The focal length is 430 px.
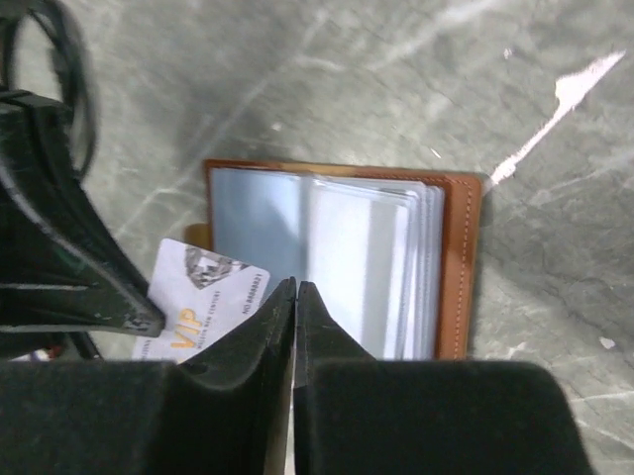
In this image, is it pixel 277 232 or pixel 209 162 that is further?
pixel 209 162

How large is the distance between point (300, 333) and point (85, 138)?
1.066ft

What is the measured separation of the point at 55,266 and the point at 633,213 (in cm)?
23.5

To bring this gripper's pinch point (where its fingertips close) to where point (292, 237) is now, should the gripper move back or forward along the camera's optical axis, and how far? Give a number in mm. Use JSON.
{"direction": "forward", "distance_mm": 72}

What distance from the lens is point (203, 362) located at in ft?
0.254

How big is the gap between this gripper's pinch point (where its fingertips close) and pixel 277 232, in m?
0.081

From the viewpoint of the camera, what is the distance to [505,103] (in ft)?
0.520

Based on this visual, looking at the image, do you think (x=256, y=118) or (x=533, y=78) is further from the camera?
(x=256, y=118)

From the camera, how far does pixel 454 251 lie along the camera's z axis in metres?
0.176

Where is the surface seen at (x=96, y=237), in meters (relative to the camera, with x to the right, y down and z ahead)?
(-0.105, 0.000, 0.203)

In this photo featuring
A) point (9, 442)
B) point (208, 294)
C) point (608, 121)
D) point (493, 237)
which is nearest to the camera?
point (9, 442)

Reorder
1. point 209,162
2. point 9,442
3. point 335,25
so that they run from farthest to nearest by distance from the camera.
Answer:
point 209,162 → point 335,25 → point 9,442

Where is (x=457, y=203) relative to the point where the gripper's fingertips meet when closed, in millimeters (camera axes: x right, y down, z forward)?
(63, -32, 23)

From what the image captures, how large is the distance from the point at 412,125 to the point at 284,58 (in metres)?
0.077

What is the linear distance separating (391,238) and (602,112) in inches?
3.39

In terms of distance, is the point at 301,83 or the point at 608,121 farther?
the point at 301,83

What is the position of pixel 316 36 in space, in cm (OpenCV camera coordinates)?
(0.0, -9.4, 20.0)

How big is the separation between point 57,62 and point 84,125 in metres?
0.052

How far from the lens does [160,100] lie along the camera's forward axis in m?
0.280

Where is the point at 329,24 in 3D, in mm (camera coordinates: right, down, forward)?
(6, -97, 195)

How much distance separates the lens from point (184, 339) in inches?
8.67

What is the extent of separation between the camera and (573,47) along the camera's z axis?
0.468 ft

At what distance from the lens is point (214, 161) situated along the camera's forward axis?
245 mm

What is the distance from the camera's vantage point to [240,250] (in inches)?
9.67

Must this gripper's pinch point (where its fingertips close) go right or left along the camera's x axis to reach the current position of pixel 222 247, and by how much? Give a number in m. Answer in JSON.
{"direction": "left", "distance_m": 0.049}

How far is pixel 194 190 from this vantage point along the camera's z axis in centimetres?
27.8

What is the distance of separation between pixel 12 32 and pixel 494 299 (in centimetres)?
46.3
